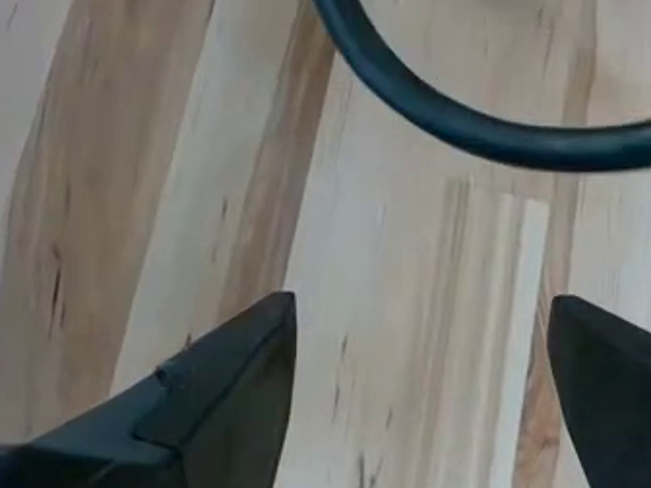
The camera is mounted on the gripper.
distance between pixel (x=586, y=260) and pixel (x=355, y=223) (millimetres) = 89
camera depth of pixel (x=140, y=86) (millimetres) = 218
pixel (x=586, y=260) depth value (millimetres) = 230
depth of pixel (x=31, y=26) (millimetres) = 215
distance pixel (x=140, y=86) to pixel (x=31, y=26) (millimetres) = 40
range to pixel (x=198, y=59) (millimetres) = 221
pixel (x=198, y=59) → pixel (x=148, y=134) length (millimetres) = 32
